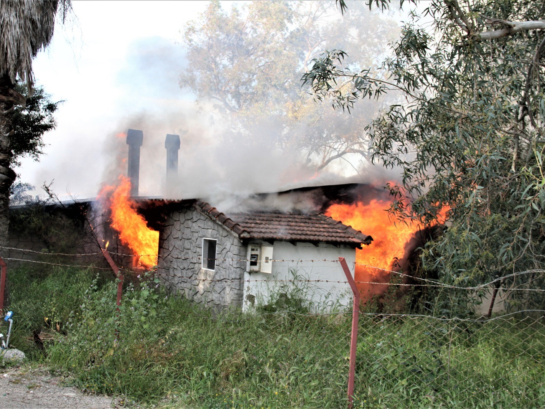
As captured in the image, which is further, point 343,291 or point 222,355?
point 343,291

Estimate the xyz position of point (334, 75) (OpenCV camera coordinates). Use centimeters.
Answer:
(111, -230, 816)

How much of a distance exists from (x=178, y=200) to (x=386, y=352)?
6.50 m

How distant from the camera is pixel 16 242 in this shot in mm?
12112

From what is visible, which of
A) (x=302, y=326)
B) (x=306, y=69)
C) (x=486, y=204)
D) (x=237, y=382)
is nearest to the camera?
(x=237, y=382)

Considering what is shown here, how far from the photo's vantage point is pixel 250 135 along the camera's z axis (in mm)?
23722

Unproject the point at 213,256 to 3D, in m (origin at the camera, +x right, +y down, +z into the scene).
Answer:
(-1.40, 1.23, 10.79)

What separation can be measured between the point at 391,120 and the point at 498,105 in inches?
87.4

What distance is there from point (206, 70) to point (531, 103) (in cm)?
2055

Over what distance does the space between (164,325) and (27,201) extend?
7.77m

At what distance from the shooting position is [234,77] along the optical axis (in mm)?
24570

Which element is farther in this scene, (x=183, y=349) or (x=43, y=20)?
(x=43, y=20)

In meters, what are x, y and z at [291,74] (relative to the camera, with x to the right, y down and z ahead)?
(0.99, -6.85, 24.09)

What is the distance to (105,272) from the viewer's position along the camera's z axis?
11.9 metres

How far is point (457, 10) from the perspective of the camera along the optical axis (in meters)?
6.67

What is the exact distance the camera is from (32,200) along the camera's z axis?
12.9 meters

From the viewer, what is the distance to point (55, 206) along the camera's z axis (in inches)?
500

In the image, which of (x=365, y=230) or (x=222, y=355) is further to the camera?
(x=365, y=230)

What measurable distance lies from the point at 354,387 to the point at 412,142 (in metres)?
4.65

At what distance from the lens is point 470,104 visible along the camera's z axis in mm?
7101

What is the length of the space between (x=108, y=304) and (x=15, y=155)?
8196mm

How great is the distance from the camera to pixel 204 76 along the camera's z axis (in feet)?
82.8

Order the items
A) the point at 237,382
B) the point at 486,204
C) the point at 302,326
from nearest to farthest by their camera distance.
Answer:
the point at 237,382 < the point at 486,204 < the point at 302,326
